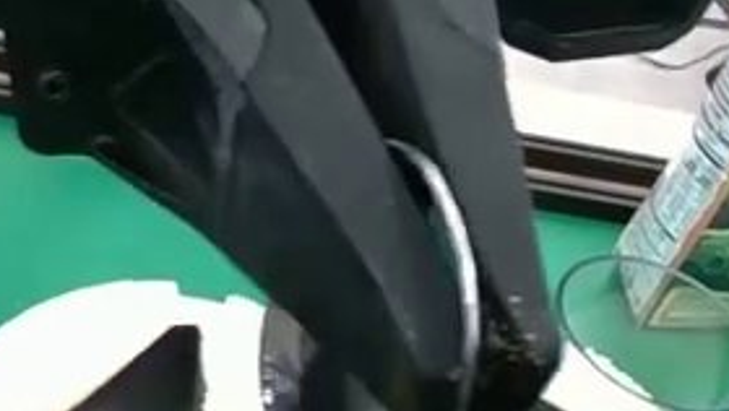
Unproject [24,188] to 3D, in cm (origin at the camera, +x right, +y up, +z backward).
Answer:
(-23.1, 1.2, -54.9)

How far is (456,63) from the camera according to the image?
91 millimetres

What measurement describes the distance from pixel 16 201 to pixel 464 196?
1.680 ft

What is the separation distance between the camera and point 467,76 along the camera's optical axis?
0.297 ft

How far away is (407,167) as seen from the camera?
0.292 ft

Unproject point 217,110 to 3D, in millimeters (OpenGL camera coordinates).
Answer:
(-16, 10, -92)

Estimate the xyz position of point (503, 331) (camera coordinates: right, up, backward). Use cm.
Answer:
(1.3, -1.2, -8.3)

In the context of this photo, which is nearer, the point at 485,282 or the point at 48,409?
the point at 485,282

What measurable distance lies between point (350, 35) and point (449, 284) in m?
0.032

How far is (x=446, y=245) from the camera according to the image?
0.279 feet

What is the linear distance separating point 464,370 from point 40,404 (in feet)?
1.098

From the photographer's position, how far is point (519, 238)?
0.085 m

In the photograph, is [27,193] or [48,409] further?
[27,193]

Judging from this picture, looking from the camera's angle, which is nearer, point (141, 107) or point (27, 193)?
point (141, 107)

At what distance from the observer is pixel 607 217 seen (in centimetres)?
67.3

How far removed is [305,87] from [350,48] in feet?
0.039

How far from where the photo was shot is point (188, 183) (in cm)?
10.3

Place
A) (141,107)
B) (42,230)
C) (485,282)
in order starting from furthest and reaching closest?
(42,230) → (141,107) → (485,282)

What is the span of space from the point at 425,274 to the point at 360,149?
0.014 m

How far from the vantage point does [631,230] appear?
59.9 cm

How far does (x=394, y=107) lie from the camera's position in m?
0.091

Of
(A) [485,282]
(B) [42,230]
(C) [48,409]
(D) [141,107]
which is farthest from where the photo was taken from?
(B) [42,230]

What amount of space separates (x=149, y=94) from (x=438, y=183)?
0.044 metres
